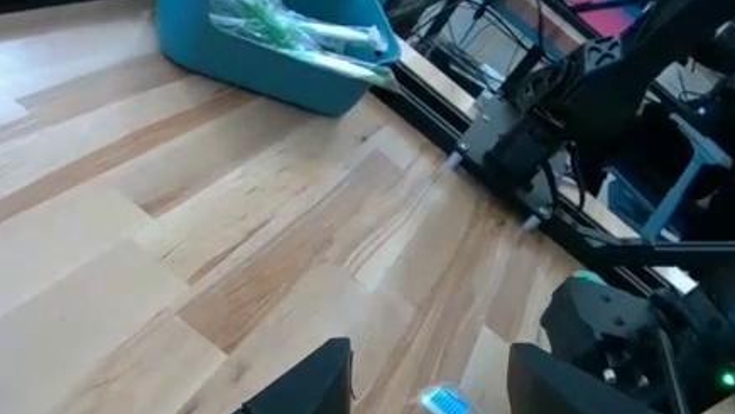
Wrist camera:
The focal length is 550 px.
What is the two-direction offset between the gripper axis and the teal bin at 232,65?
0.132 meters left, then 0.067 meters up
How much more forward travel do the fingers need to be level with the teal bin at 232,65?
0.378 meters
